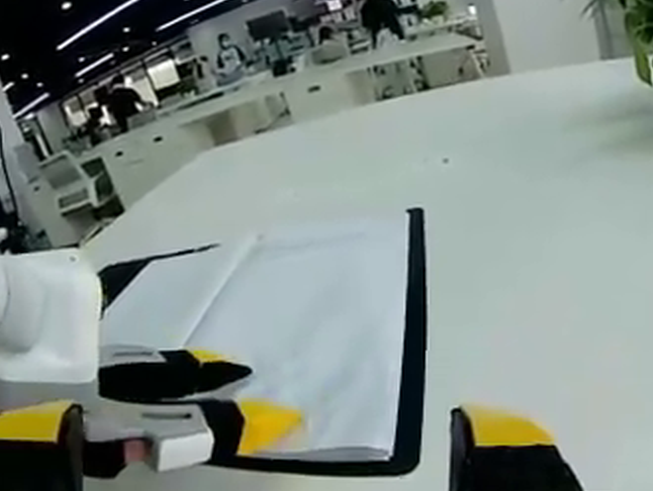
Question: So how far is the spot at pixel column 582, row 333 from the spot at pixel column 90, row 400 (centimetres)?
Answer: 29.2 centimeters.

Question: How far off is the spot at pixel column 430, row 173 from whoever took this picture (centimetres)?
Answer: 55.2 centimeters.

Question: Compare the depth of the spot at pixel column 90, row 400 and the spot at pixel column 485, row 392; which is closer to the camera?
Answer: The spot at pixel column 90, row 400.

Question: Looking at this photo, what's the depth of the spot at pixel column 582, row 333 (centimetres)?
Answer: 24.0 centimeters.

Question: Distance of the spot at pixel column 351, row 377 from the lens (centimetres)?
Answer: 25.9 centimeters.

Question: From this vantage point, how far off is the spot at pixel column 477, row 398 (centimetres)?
Answer: 22.9 centimeters.

